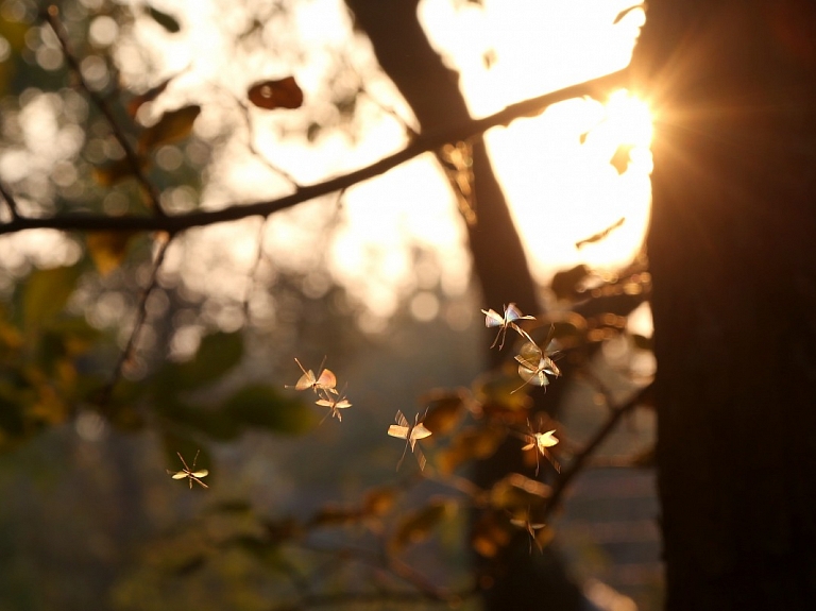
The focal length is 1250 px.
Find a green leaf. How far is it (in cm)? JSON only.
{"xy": [269, 410], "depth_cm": 91.7}
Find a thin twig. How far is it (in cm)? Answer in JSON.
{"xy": [103, 108], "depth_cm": 84.5}
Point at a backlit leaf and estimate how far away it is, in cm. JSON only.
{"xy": [420, 524], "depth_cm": 107.9}
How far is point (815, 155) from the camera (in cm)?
74.8
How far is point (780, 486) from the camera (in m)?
0.744
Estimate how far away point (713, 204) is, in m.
0.770
